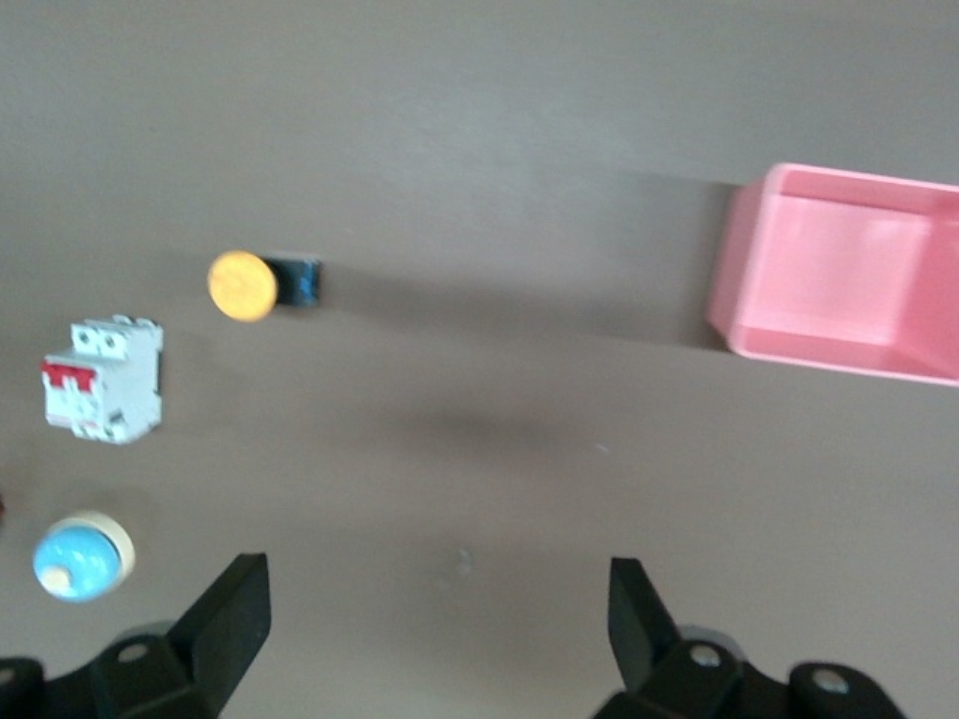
Query: What distance separates the pink-red box at (841, 276) from the camera?
Result: Its depth is about 0.394 m.
Query: Which direction and how far sideways to align the fingertips with the yellow button at (243, 285)?
Result: It's 0.124 m left.
Query: How far must the end effector move forward until its tips are level with the yellow button at (243, 285)?
Result: It's 0.177 m.
Query: What lateral offset do the fingertips have to make up to be aligned with the pink-red box at (841, 276)?
Result: Close to 0.258 m right.
